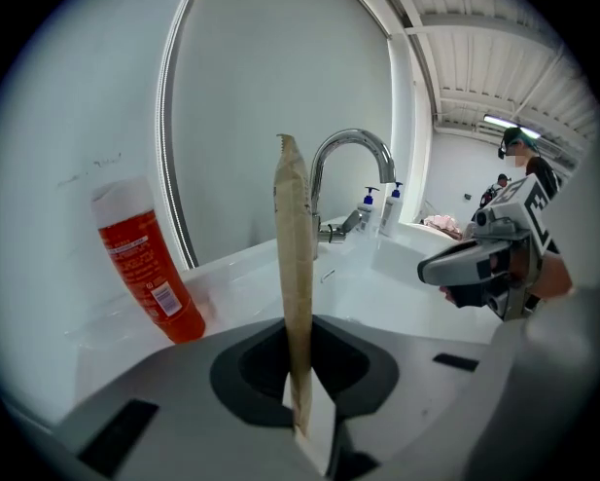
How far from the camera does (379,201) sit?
1221 millimetres

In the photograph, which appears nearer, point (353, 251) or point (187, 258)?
point (187, 258)

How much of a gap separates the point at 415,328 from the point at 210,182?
635 mm

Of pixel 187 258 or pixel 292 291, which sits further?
pixel 187 258

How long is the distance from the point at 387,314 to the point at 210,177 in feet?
1.89

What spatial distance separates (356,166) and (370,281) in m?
0.63

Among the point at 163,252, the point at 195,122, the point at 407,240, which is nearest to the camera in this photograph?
the point at 163,252

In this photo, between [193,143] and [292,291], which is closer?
[292,291]

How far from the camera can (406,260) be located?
0.42m

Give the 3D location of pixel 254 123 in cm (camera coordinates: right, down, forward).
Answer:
(-12.2, -31.8, 32.6)

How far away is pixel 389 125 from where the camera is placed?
0.94 metres

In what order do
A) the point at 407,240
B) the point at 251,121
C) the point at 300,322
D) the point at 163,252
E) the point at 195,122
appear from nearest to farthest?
the point at 300,322 < the point at 163,252 < the point at 195,122 < the point at 251,121 < the point at 407,240

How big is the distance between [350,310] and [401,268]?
9.46 inches

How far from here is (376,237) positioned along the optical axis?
50.1 centimetres

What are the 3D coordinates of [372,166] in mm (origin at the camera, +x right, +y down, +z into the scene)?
(503, -516, 893)

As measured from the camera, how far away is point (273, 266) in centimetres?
30.1

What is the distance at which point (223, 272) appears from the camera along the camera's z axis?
0.24m

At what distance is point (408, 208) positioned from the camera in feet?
5.99

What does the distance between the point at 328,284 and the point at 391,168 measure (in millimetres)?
258

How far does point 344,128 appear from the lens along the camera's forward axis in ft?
1.89

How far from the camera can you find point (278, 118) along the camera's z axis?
0.36 metres

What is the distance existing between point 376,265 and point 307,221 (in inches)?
19.03

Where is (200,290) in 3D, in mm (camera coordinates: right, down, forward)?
(-168, 85, 212)
